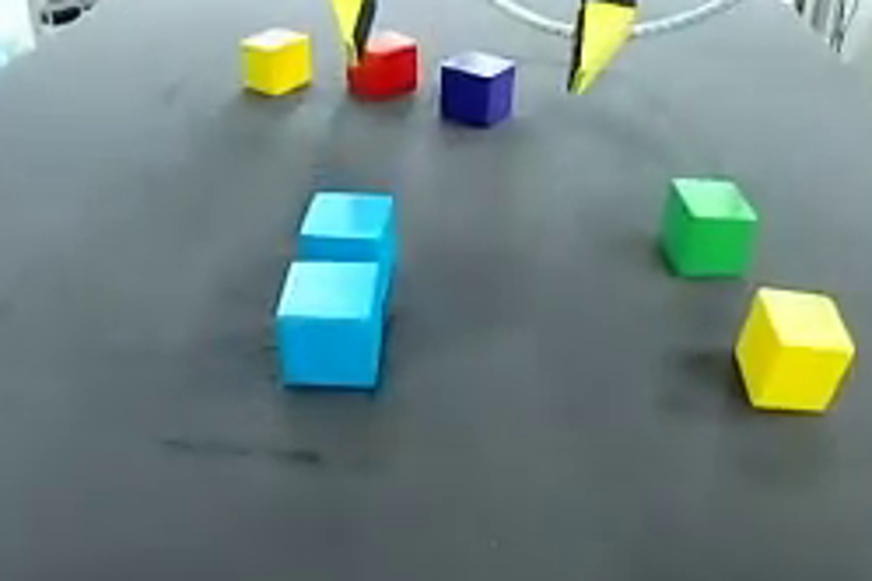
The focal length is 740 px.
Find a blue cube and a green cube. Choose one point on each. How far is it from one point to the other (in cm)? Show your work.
Blue cube: at (334, 302), depth ≈ 22.7 cm
Green cube: at (709, 236), depth ≈ 28.0 cm
Offset across the image ≈ 14.4 cm
Depth offset = 28.0 − 22.7 = 5.3 cm
Total distance = √(offset across the image² + depth offset²) = √(14.4² + 5.3²) = 15.3 cm
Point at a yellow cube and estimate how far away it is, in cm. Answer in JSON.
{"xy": [793, 348], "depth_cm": 22.3}
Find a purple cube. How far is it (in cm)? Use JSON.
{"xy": [474, 78], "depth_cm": 36.2}
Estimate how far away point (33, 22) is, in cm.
225.4
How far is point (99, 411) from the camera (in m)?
0.230
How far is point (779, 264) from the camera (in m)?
0.307
